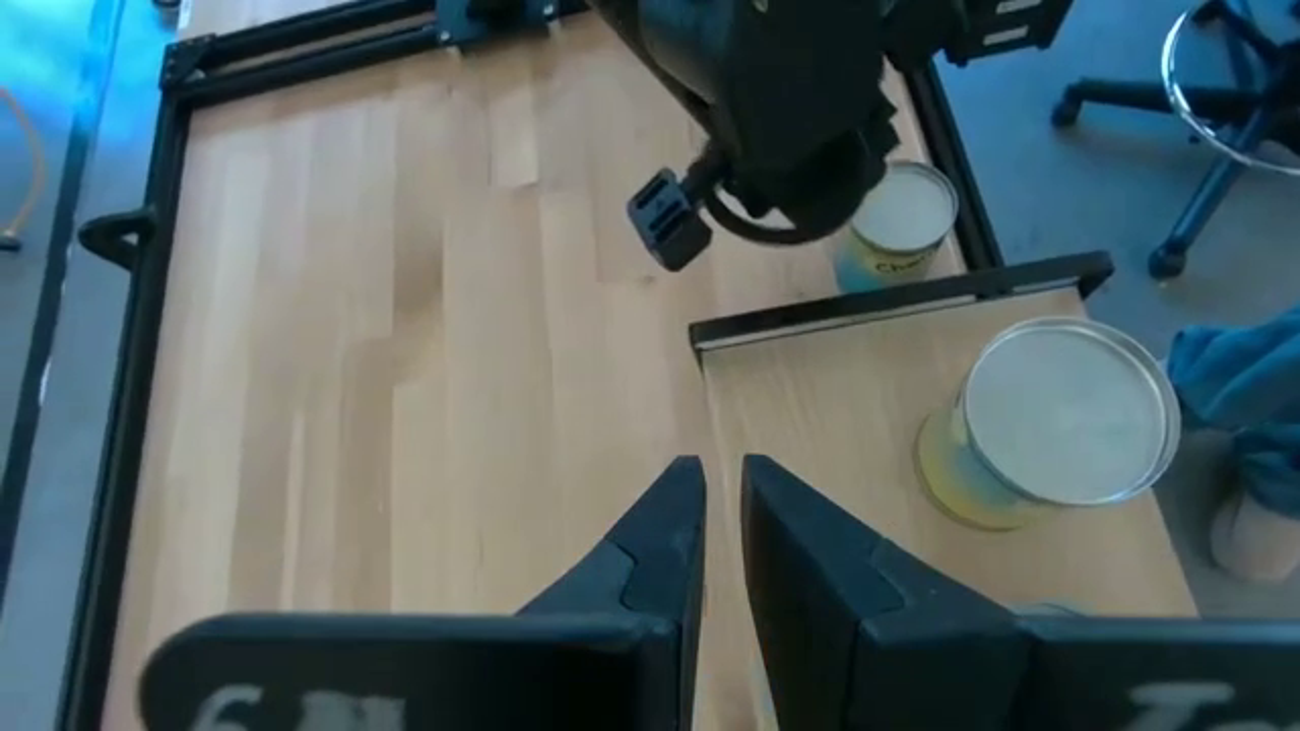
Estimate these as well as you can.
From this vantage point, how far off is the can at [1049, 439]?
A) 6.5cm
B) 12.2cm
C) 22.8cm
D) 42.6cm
C
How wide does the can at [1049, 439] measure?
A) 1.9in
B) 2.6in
B
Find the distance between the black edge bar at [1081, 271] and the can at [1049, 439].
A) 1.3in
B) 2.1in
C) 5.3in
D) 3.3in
C
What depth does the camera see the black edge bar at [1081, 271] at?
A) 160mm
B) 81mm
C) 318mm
C
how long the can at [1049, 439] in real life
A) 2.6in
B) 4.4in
B
